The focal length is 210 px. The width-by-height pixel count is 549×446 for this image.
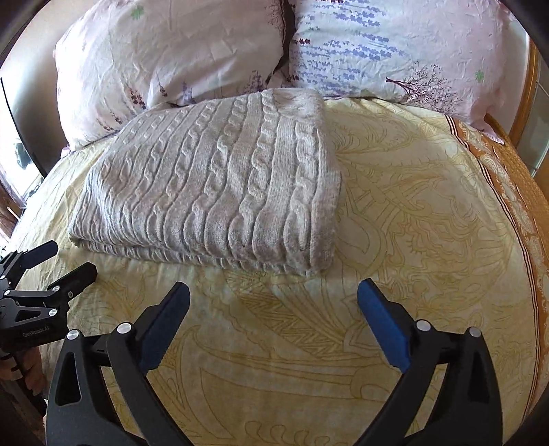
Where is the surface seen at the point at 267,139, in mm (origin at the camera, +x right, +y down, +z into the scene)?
(-4, -54, 125)

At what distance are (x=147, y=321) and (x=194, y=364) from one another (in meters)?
0.041

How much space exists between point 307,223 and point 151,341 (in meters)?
0.081

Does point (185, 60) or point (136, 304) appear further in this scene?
point (185, 60)

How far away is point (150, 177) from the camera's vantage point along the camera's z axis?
0.404ft

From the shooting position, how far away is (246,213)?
99 mm

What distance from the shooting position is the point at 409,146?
0.652 feet

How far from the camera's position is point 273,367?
87 millimetres

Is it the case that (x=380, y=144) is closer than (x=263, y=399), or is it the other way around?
(x=263, y=399)

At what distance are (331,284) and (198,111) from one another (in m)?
0.176

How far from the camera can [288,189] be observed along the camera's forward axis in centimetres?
10.2

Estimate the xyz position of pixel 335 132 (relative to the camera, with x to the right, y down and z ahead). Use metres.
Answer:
(0.071, -0.106, 0.218)

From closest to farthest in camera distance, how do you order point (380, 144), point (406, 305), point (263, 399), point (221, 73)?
point (263, 399), point (406, 305), point (380, 144), point (221, 73)

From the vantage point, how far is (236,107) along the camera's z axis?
6.34 inches

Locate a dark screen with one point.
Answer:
(41, 126)

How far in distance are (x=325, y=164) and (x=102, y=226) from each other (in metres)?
0.154

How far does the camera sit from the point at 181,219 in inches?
4.06

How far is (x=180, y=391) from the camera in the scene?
0.078m
